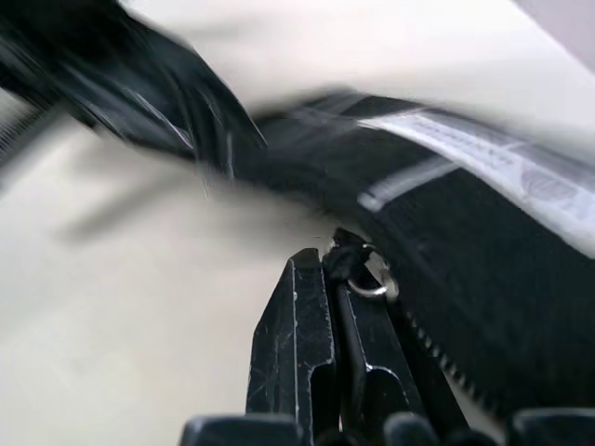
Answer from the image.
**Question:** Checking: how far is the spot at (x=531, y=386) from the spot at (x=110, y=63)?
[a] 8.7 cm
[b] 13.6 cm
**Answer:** [b] 13.6 cm

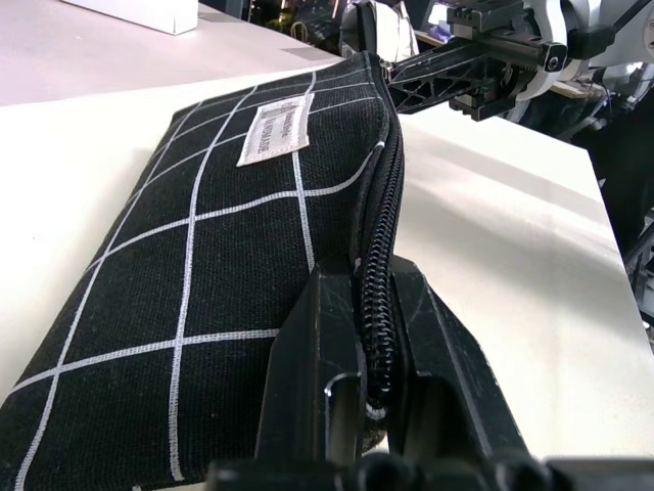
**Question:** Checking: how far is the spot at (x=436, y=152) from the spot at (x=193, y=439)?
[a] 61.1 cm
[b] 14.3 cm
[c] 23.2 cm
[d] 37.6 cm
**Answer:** [d] 37.6 cm

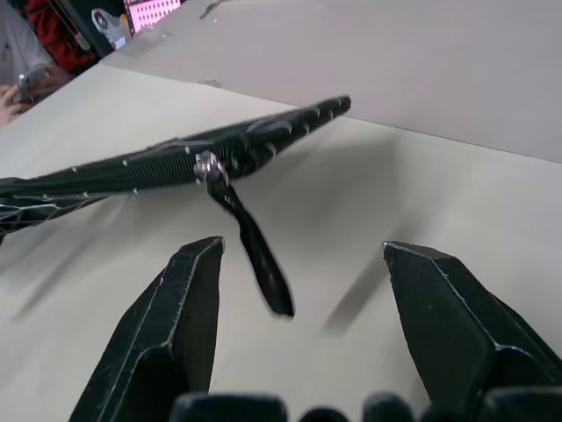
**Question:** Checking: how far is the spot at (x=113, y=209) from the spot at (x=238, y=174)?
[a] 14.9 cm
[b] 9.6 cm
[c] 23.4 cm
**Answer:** [c] 23.4 cm

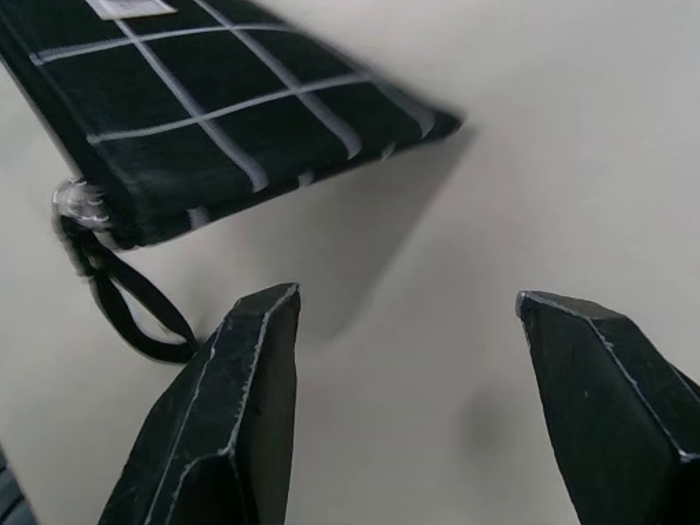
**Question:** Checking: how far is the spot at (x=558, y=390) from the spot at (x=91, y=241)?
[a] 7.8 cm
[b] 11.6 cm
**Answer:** [b] 11.6 cm

